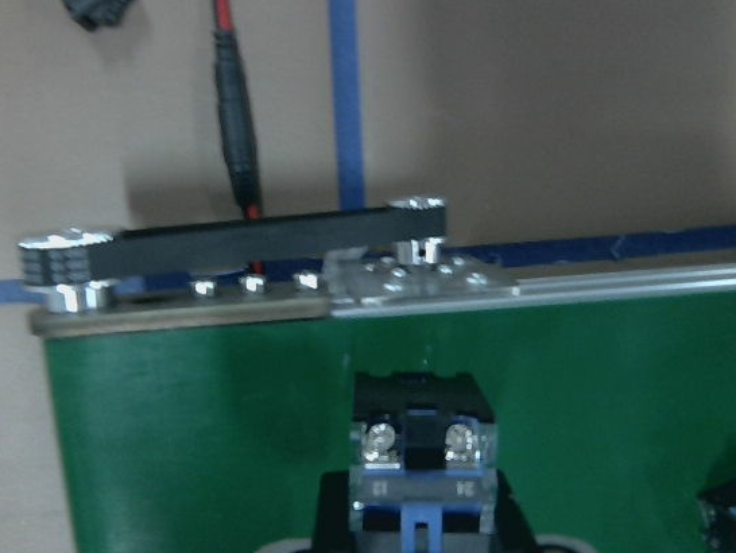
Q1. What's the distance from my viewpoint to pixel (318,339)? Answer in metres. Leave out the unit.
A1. 0.175

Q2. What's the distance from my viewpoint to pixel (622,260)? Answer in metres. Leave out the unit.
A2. 0.257

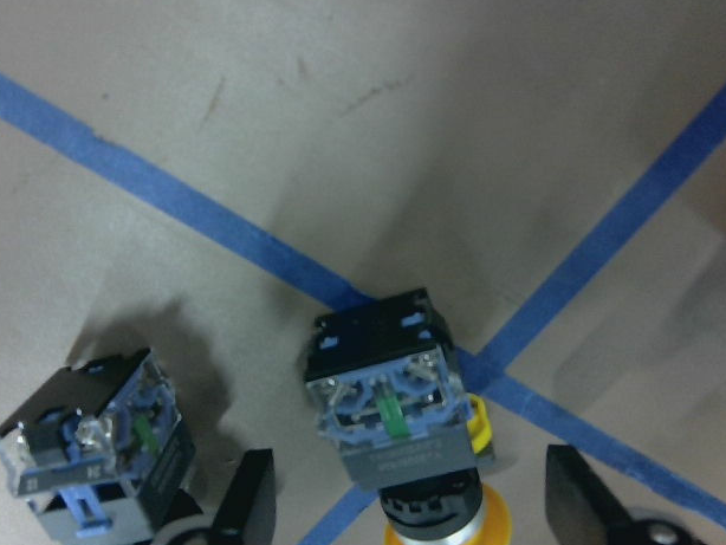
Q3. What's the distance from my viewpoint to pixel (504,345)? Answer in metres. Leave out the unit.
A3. 0.159

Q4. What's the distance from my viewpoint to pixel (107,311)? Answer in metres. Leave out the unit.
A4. 0.154

